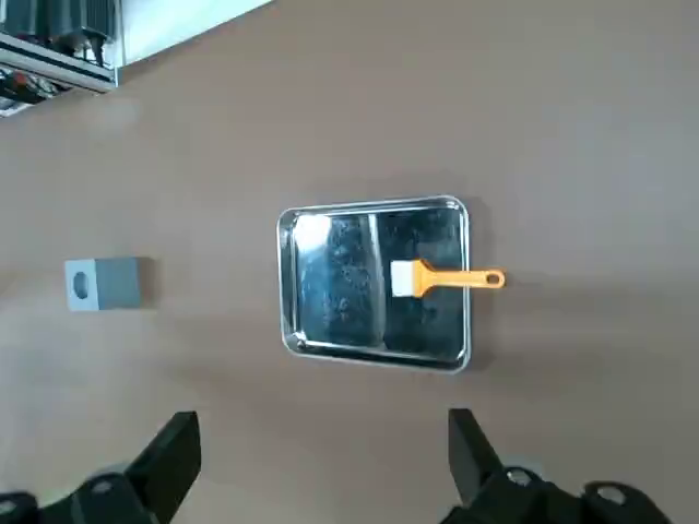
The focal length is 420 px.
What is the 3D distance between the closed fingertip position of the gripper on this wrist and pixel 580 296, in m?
0.367

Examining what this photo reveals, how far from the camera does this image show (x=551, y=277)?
44.3cm

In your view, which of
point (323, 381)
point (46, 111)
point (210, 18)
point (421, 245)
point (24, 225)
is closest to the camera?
point (421, 245)

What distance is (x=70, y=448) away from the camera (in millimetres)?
941

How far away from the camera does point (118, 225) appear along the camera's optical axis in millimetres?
803

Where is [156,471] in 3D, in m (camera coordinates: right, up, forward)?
(-0.050, -0.053, 0.107)

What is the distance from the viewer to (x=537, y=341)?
17.83 inches

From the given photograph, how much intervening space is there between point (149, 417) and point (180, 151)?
0.498 m

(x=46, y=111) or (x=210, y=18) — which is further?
(x=46, y=111)

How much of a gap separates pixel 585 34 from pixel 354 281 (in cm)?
36.7

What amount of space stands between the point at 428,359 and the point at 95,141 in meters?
0.762

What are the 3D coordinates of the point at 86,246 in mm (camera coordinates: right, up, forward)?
(-540, 36, 859)

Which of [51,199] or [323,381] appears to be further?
[51,199]

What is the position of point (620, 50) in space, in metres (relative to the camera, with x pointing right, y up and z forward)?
(0.258, 0.204, 0.400)

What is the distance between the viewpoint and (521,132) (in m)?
0.449

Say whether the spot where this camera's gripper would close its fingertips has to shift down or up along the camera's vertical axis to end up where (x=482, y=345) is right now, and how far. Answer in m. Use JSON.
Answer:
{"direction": "down", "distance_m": 0.039}

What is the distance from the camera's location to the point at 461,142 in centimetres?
48.1

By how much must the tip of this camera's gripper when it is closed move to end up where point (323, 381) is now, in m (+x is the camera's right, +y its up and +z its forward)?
(-0.029, -0.111, 0.437)

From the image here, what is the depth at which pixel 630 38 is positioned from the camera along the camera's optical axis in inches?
15.59

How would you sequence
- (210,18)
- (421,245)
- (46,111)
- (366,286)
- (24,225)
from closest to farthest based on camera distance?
(421,245) → (366,286) → (210,18) → (46,111) → (24,225)

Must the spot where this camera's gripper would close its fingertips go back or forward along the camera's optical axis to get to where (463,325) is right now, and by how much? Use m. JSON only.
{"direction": "forward", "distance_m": 0.331}

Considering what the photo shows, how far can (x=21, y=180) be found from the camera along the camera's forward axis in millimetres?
976

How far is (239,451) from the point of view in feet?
2.236

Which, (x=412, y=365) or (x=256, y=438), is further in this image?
(x=256, y=438)

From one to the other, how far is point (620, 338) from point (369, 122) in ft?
1.219

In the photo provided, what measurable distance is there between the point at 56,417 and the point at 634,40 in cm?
123.7

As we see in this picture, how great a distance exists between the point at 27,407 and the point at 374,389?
96.8 cm
